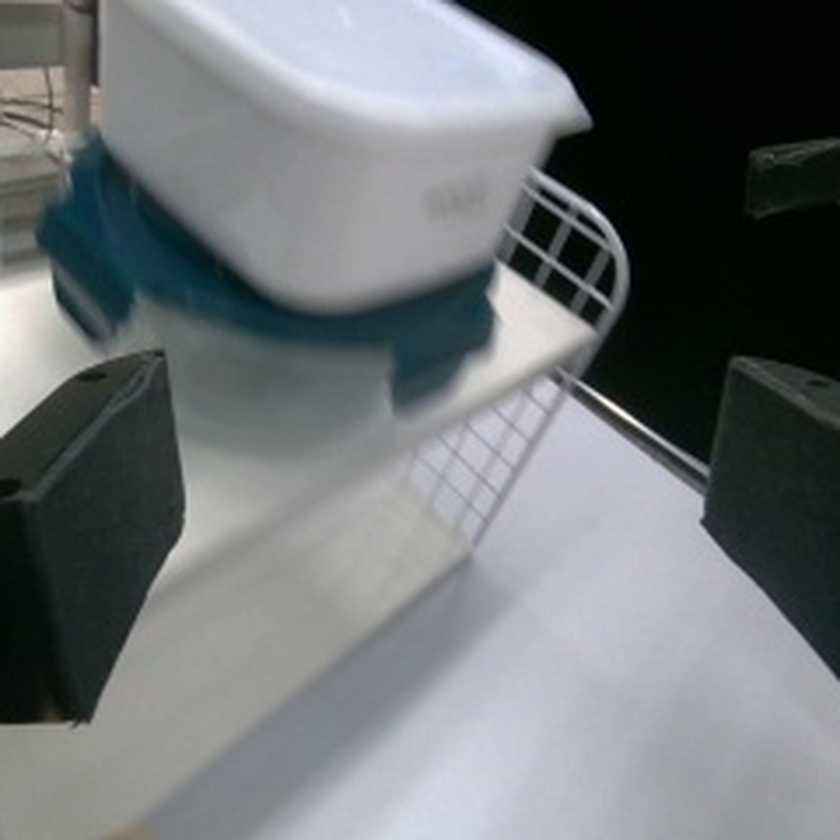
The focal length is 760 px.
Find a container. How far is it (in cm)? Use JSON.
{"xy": [337, 131], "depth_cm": 18.3}
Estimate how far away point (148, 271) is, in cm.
21.2
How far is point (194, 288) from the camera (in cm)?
21.2
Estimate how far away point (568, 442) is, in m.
0.656
